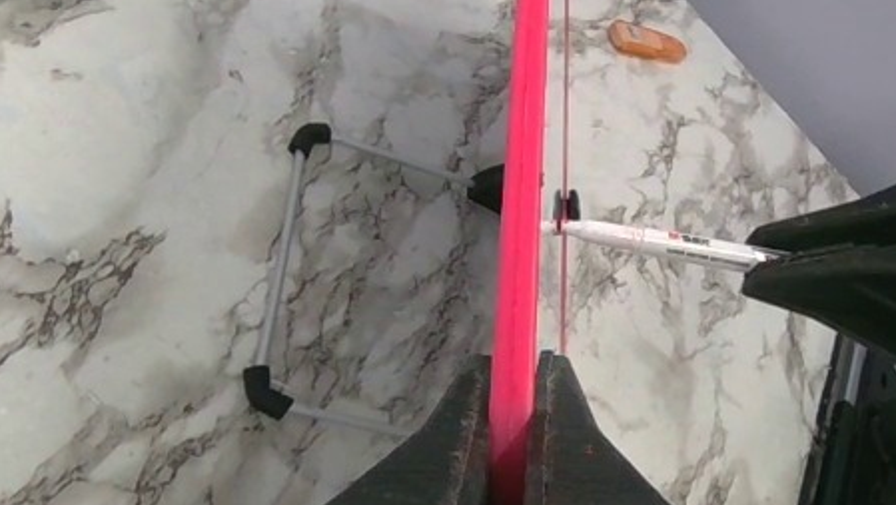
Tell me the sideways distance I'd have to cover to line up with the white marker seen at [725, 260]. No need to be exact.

That's 7 centimeters right.

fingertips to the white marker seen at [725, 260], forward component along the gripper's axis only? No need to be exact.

12 centimeters forward.

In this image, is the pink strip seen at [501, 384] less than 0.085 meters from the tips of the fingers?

Yes

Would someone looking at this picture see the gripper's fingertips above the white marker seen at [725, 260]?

No.

